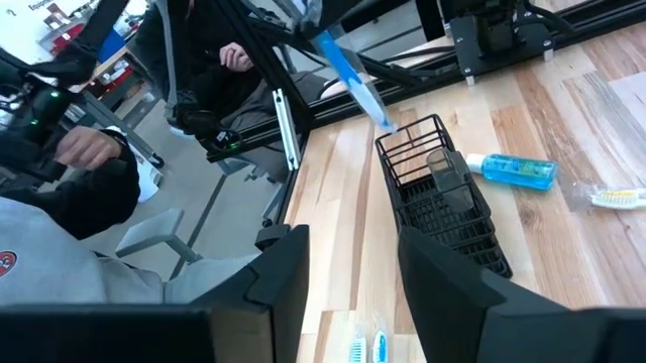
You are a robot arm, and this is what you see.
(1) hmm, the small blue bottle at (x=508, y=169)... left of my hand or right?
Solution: right
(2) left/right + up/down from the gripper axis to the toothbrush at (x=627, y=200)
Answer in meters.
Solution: right 0.262m and down 0.061m
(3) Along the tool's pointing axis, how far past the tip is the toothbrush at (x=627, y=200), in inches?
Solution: 6.7in
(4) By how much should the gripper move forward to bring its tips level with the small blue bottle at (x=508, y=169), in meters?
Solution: 0.247m
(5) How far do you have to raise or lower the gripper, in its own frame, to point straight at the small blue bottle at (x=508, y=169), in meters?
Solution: down 0.057m
